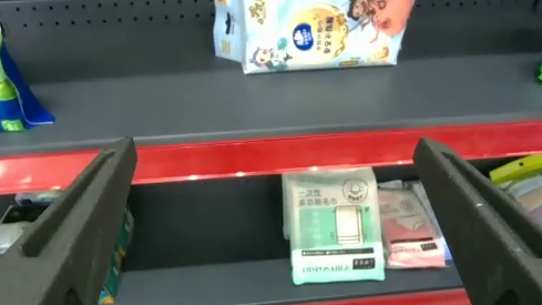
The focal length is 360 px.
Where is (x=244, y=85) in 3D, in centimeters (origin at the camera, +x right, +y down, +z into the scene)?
(-3.4, -8.3, 46.1)

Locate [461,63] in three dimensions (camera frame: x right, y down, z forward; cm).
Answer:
(25.7, -12.0, 51.4)

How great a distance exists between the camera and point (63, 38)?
58.3 centimetres

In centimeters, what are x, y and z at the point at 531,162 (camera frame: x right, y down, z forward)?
(60.1, 2.4, 88.0)

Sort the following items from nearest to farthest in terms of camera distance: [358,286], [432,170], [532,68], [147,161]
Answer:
[432,170] < [147,161] < [532,68] < [358,286]

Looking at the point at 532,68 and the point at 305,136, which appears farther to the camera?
the point at 532,68

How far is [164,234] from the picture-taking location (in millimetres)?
784

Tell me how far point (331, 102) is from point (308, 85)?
0.151 ft

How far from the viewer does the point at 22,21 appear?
1.935ft

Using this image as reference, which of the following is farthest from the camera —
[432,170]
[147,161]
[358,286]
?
[358,286]

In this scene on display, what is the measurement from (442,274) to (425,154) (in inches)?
27.84

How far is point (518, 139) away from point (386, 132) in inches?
5.97

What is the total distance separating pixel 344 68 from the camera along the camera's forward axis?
1.636 feet

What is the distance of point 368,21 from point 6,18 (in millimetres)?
574

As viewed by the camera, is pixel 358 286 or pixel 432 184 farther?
pixel 358 286

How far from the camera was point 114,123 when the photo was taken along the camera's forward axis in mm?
401

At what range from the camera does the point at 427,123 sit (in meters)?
0.408

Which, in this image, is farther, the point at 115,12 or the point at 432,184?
the point at 115,12

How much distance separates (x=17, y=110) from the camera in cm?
38.5

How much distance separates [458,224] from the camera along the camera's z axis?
0.104 meters

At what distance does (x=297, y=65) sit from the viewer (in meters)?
0.477

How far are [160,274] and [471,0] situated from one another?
0.767 metres

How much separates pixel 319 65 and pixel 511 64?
0.264 m
